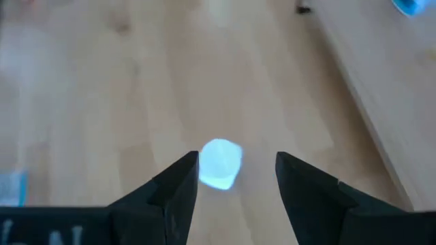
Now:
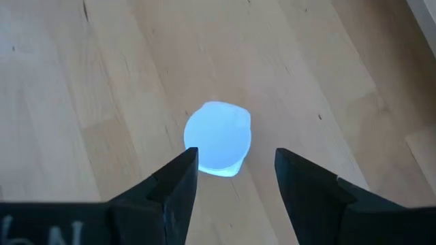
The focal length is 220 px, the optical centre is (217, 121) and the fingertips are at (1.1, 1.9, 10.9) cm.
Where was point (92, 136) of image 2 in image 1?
[127, 155]
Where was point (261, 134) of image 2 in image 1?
[250, 165]
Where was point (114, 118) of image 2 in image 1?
[144, 144]
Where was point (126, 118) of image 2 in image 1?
[153, 144]
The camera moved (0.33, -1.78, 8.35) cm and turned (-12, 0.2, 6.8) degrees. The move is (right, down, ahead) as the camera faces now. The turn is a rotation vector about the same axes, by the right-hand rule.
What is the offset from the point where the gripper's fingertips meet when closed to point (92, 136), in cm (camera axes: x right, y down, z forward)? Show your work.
In image 1: (127, 155)
Lens distortion: small
Without the rotation = (127, 155) rotated by (12, -0.2, -6.8) degrees = (129, 119)
Parallax in x = 129 - 92 = 37 px
Pixels from centre = 129 - 217 = -88 px
Depth = (focal length * move right - pixels from centre * move ahead) / parallax = (220 * 0.33 - (-88) * 8.35) / 37 = (72.6 - (-734.8)) / 37 = 807.4 / 37 = 21.8 cm
Right of the camera: about -12.6 cm
Down from the camera: about 1.5 cm
Offset = (right, down, depth) - fingertips = (-12.6, 1.5, 21.8) - (1.1, 1.9, 10.9) = (-13.7, -0.4, 10.9) cm
Is that point where the fingertips would close? no
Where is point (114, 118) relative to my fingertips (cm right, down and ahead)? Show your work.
In image 1: (144, 144)
Lens distortion: small
Without the rotation = (144, 144) rotated by (12, -0.2, -6.8) degrees = (144, 106)
Parallax in x = 144 - 114 = 30 px
Pixels from centre = 144 - 217 = -73 px
Depth = (focal length * move right - pixels from centre * move ahead) / parallax = (220 * 0.33 - (-73) * 8.35) / 30 = (72.6 - (-609.55)) / 30 = 682.15 / 30 = 22.7 cm
Right of the camera = (x - centre x) * depth / focal length = (114 - 217) * 22.7 / 220 = -10.6 cm
Down from the camera = (y - centre y) * depth / focal length = (118 - 121) * 22.7 / 220 = -0.3 cm
Offset = (right, down, depth) - fingertips = (-10.6, -0.3, 22.7) - (1.1, 1.9, 10.9) = (-11.7, -2.2, 11.8) cm
Is that point where the fingertips would close? no
